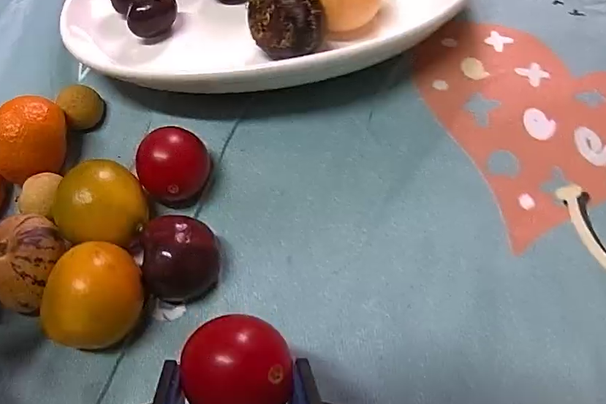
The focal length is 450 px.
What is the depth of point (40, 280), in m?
0.165
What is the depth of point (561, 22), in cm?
18.6
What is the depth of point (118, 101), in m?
0.228
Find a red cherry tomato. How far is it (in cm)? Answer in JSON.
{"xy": [237, 370], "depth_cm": 10.3}
